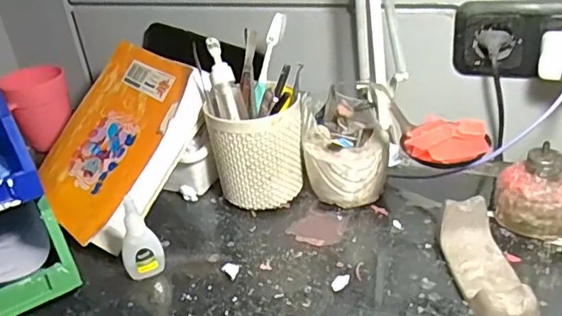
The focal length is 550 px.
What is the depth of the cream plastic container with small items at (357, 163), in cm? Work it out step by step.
Edges: (335, 86), (335, 205)
True span ≈ 12.5 cm
Span in the image = 205 - 86 = 119 px
Depth = focal length · true span / span in the image = 550 · 12.5 / 119 = 57.8 cm
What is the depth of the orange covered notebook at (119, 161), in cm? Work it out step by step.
Edges: (181, 62), (75, 240)
True span ≈ 22.4 cm
Span in the image = √((181 - 75)² + (240 - 62)²) = 207 px
Depth = focal length · true span / span in the image = 550 · 22.4 / 207 = 59.5 cm
